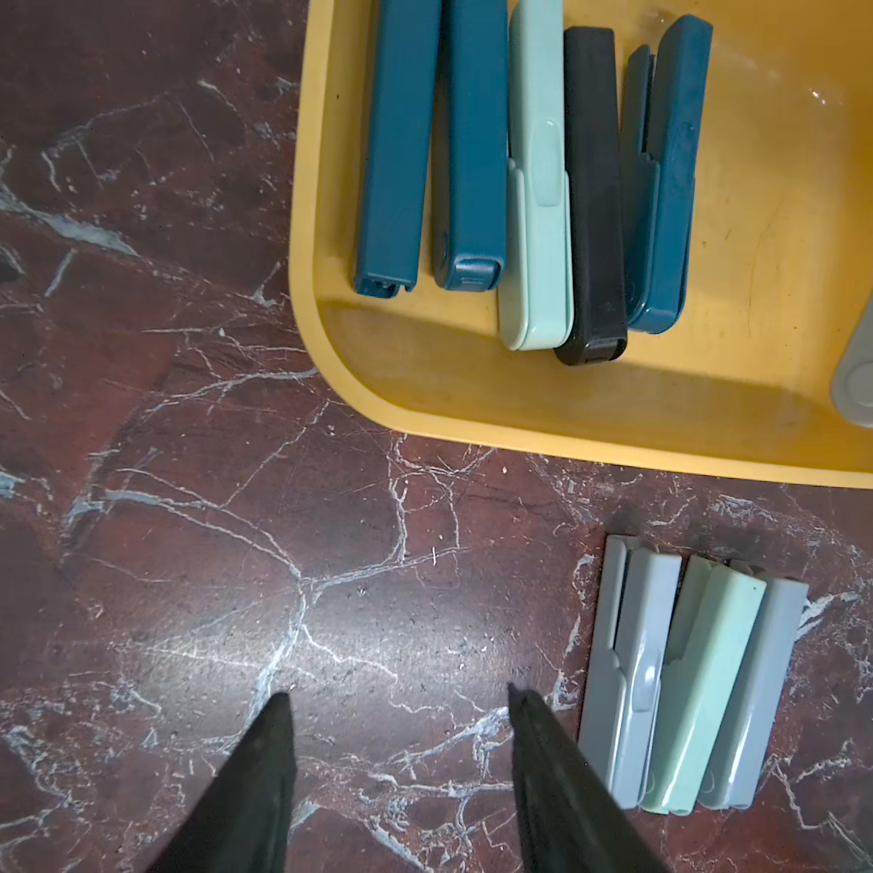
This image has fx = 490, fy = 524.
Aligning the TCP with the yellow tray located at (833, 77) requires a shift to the right.
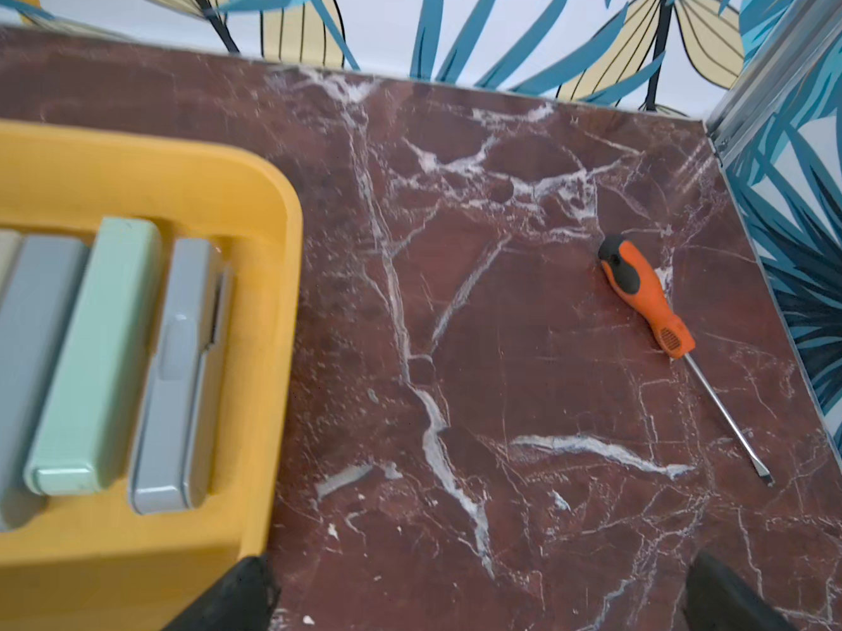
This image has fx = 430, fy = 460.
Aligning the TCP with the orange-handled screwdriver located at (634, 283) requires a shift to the right.
